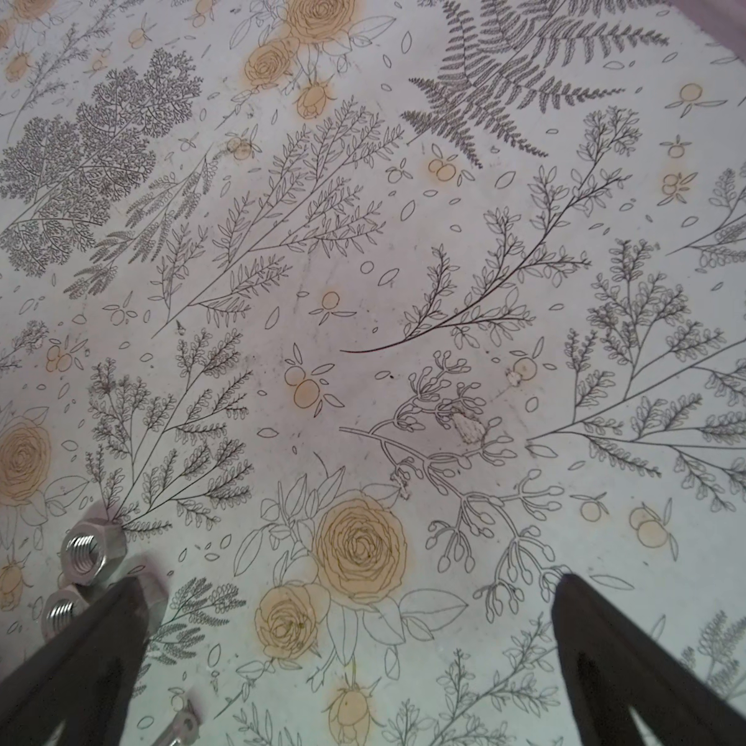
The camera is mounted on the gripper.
### Which way is the silver nut seen at (x=93, y=545), left or right of the gripper jaws?
left

### Relative to the gripper, is the floral table cover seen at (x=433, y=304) on the left?
no

### Camera frame question: should the TCP go up or down to point at the floral table cover?
up

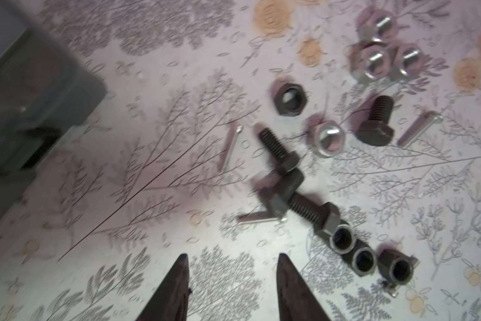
### Which way is the thin silver screw seen at (x=431, y=117), left or right of the gripper jaws?
right

### Relative to the gripper, is the black screw seen at (x=374, y=133) on the left?
no

### Camera frame question: should the TCP go up or down to point at the thin silver screw seen at (x=431, y=117)?
up

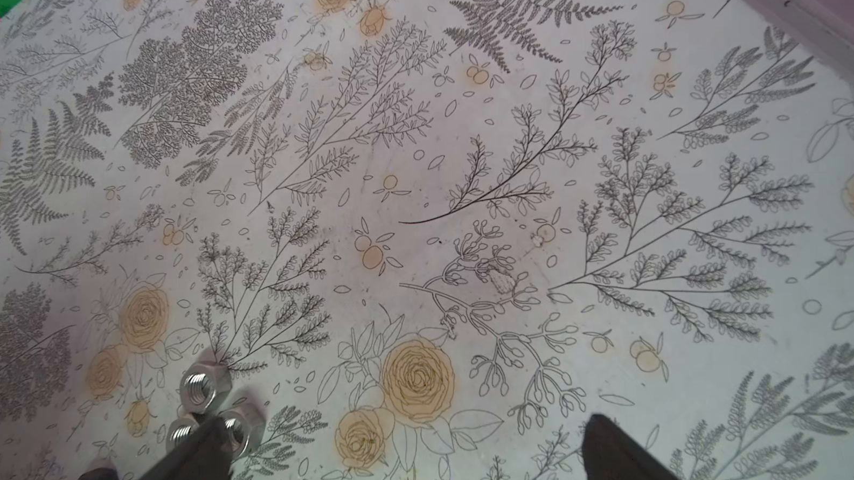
### Which way is the silver nut seen at (x=206, y=378), left or right of the gripper jaws?
left

